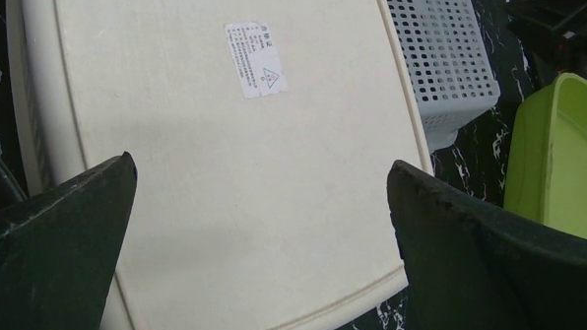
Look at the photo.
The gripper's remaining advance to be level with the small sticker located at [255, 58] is 11.0 centimeters.
